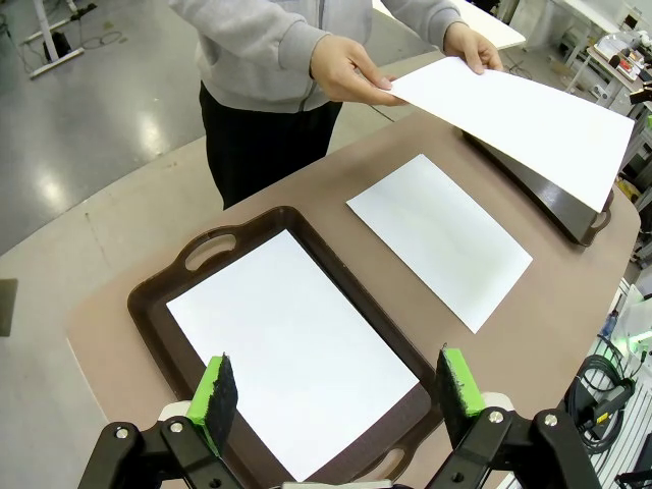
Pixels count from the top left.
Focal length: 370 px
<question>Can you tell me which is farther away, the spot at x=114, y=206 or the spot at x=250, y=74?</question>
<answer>Probably the spot at x=114, y=206.</answer>
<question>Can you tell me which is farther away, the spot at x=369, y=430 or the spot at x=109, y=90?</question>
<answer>Probably the spot at x=109, y=90.</answer>
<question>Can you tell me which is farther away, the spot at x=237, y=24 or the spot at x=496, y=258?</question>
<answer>Probably the spot at x=496, y=258.</answer>
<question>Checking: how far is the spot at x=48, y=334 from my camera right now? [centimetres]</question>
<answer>Approximately 120.5 centimeters.</answer>
